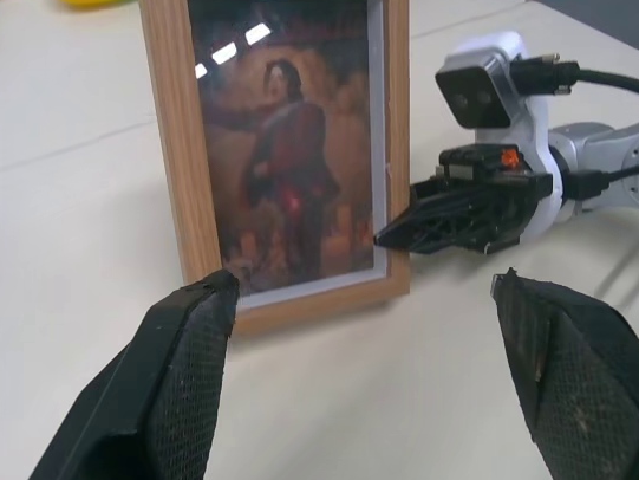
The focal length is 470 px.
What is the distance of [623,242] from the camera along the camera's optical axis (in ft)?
1.058

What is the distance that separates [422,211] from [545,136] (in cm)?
8.3

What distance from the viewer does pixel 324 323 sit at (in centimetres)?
25.8

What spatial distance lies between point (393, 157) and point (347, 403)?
0.414 ft

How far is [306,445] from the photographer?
0.212 metres

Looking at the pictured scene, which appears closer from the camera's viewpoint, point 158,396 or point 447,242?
point 158,396

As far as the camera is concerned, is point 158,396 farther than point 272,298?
No

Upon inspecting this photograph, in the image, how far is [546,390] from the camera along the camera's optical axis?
79 millimetres

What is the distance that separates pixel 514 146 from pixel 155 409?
9.50 inches

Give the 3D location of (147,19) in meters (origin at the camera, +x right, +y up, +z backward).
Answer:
(-0.067, 0.086, -0.182)

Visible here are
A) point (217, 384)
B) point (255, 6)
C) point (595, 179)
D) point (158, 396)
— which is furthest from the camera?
point (595, 179)

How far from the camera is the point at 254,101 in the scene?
21.2cm

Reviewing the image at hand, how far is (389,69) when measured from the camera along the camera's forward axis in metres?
0.225

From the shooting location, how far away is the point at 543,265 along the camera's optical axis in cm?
30.1

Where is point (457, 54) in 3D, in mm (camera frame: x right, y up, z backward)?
(73, 97, -245)

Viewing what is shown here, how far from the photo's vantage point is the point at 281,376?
0.235m

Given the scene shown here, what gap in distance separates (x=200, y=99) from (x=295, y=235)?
0.079 meters

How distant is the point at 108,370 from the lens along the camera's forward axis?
6.7 cm

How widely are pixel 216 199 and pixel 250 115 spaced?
0.041m

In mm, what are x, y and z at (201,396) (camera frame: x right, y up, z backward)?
(-20, -27, -79)

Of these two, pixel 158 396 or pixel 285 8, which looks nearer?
pixel 158 396

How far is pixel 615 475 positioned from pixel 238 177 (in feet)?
0.608

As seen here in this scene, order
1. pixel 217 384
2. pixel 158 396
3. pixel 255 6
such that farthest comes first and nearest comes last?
1. pixel 255 6
2. pixel 217 384
3. pixel 158 396
